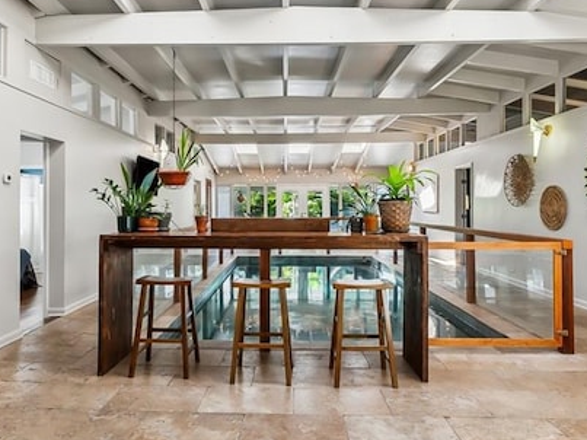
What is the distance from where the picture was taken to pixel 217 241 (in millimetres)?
3217

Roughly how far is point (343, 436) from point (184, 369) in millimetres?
1256

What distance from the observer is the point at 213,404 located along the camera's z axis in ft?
9.06

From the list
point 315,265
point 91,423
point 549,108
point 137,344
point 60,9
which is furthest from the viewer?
point 315,265

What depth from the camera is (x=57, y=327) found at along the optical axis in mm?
4395

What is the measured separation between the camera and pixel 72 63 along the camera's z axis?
4773mm

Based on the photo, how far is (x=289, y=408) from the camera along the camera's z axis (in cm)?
272

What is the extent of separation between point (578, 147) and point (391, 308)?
3.05 m

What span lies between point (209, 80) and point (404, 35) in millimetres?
3609

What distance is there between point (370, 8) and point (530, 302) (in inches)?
157

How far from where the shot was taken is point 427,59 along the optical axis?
583cm

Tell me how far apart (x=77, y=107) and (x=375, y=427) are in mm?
4746

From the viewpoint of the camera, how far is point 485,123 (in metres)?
8.02

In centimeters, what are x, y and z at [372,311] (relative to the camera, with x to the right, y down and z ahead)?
(105, 121, 623)

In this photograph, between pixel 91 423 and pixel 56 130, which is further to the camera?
pixel 56 130

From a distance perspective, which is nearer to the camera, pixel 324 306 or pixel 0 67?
pixel 0 67

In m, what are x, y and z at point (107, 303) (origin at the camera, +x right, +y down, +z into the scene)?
(-1.35, 0.60, 3.23)

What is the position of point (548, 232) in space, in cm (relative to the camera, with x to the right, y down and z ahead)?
(330, 15, 608)

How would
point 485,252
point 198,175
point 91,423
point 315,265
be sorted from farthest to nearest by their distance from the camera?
point 198,175 → point 315,265 → point 485,252 → point 91,423

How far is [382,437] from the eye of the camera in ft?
7.91

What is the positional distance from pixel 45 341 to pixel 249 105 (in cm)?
499

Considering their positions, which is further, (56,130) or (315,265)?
(315,265)

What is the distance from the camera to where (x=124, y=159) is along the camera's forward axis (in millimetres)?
6528
